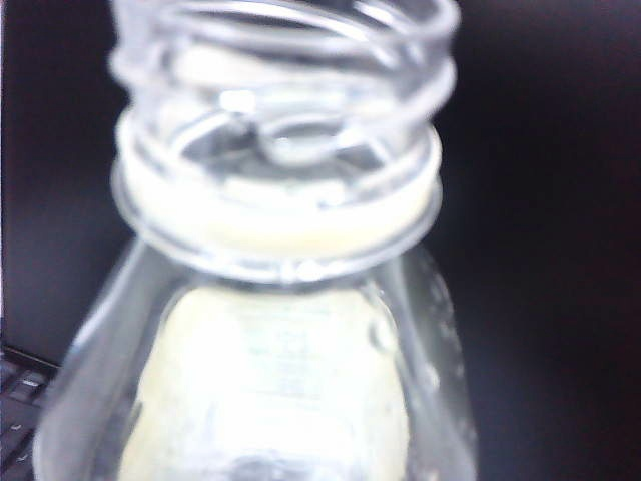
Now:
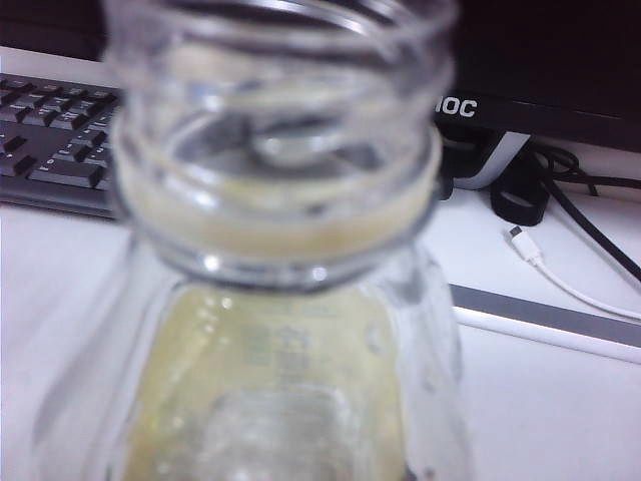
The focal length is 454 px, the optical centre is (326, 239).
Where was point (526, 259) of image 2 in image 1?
out of view
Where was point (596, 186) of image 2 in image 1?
out of view
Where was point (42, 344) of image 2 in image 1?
out of view
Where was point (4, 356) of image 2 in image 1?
out of view
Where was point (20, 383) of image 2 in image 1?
out of view
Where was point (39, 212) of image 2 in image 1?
out of view
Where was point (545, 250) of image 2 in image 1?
out of view
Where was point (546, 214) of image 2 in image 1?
out of view
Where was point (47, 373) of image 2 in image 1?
out of view
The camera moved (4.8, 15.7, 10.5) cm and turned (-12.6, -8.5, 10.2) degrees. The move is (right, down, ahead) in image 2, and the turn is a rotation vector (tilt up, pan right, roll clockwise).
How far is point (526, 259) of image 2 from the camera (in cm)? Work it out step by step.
Match in image 1: out of view, so can't triangulate
Depth ≈ 26.3 cm
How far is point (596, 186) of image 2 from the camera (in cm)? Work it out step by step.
Match in image 1: out of view, so can't triangulate
Depth ≈ 31.4 cm
